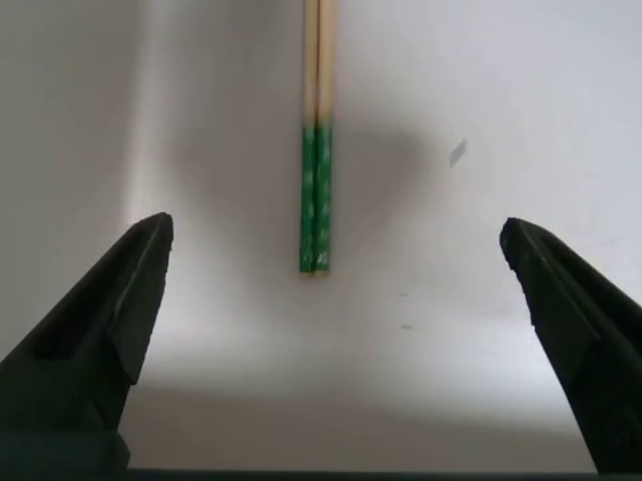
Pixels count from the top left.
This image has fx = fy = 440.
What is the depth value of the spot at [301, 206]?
227 millimeters
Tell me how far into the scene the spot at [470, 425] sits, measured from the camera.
228 millimeters
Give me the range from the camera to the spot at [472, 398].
228 millimeters
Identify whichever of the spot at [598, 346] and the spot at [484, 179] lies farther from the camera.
The spot at [484, 179]
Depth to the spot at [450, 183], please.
232 millimeters
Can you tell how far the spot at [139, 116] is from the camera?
216 millimeters
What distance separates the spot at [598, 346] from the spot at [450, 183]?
154 millimeters
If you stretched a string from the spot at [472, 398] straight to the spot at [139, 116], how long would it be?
223 millimeters
